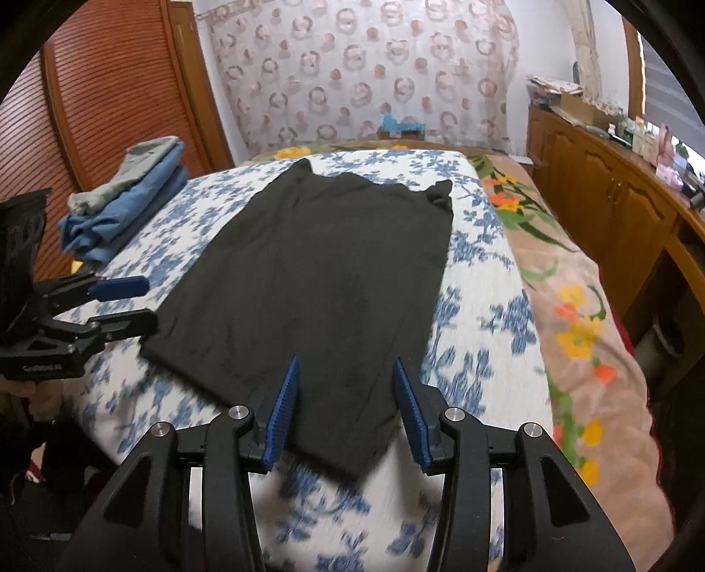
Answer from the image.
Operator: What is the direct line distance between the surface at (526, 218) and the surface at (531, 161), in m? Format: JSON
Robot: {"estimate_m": 1.443}
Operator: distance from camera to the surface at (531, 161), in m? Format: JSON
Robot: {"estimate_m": 1.517}
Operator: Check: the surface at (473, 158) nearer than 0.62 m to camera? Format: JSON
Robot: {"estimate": false}
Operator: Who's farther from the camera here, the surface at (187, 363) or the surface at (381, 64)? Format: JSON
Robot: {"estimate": "surface at (381, 64)"}
